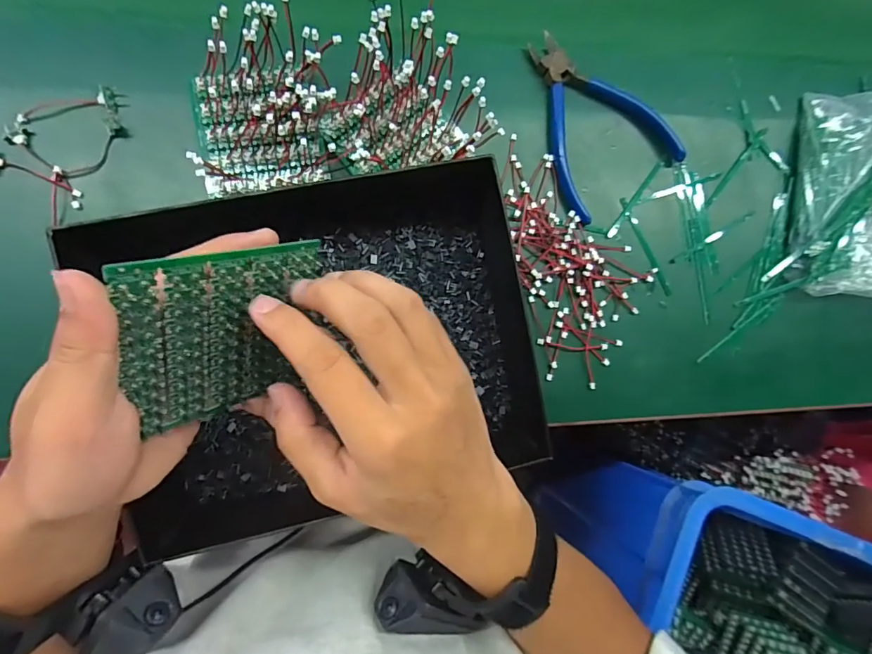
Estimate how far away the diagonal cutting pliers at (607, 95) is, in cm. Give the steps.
Opposite edges: (544, 31), (586, 225)
Real size across the line of sight: about 15.5 cm
Apparent size = sqrt((586 - 544)^2 + (225 - 31)^2) = 198 px
Focal length: about 470 px
Depth = focal length * real size / apparent size = 470 * 15.5 / 198 = 36.8 cm
